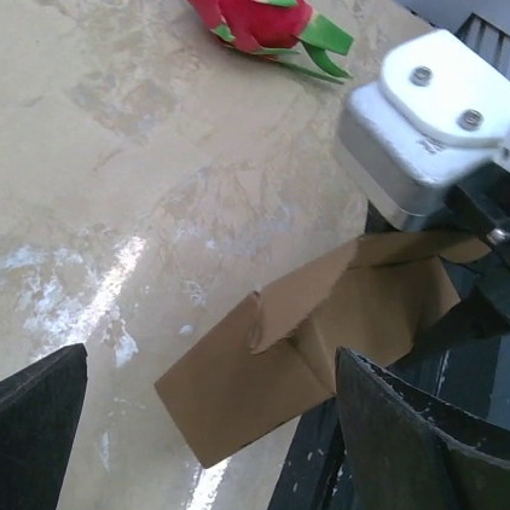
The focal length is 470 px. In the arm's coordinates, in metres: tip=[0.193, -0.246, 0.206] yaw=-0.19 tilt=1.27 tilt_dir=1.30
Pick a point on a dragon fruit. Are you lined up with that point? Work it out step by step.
Dragon fruit: pixel (260, 21)
Spot straight below the gripper: (149, 428)
Gap right in the picture: about 0.069 m
Gap up in the picture: about 0.350 m
Picture right, in the arm's axes = (cos(yaw), sin(yaw)) = (cos(-0.19), sin(-0.19)) = (0.982, -0.189)
Picture up, in the arm's axes = (-sin(yaw), cos(yaw)) = (0.189, 0.982)
Move = gap right * picture right + gap up * picture up = 0.069 * (0.982, -0.189) + 0.350 * (0.189, 0.982) = (0.134, 0.331) m
New position = tip + move = (0.193, -0.246) + (0.134, 0.331) = (0.327, 0.085) m
Length of the move = sqrt(0.134^2 + 0.331^2) = 0.357 m
Lined up (within 0.02 m)? 0.357 >= 0.02, so no
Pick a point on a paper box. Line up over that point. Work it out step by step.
Paper box: pixel (260, 369)
Spot straight below the gripper: (149, 428)
Gap right in the picture: about 0.033 m
Gap up in the picture: about 0.009 m
Picture right, in the arm's axes = (cos(yaw), sin(yaw)) = (cos(-0.19), sin(-0.19)) = (0.982, -0.189)
Picture up, in the arm's axes = (-sin(yaw), cos(yaw)) = (0.189, 0.982)
Move = gap right * picture right + gap up * picture up = 0.033 * (0.982, -0.189) + 0.009 * (0.189, 0.982) = (0.034, 0.003) m
New position = tip + move = (0.193, -0.246) + (0.034, 0.003) = (0.227, -0.243) m
Length of the move = sqrt(0.034^2 + 0.003^2) = 0.034 m
Lined up already (within 0.02 m)? 0.034 >= 0.02, so no
